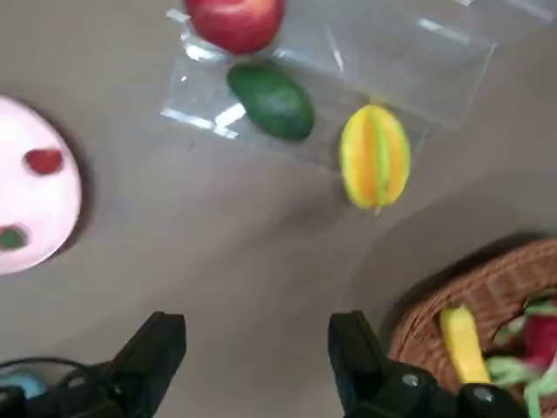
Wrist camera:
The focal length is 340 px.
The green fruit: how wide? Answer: 56 mm.
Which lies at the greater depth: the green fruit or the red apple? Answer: The green fruit.
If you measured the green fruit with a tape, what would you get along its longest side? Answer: 100 mm.
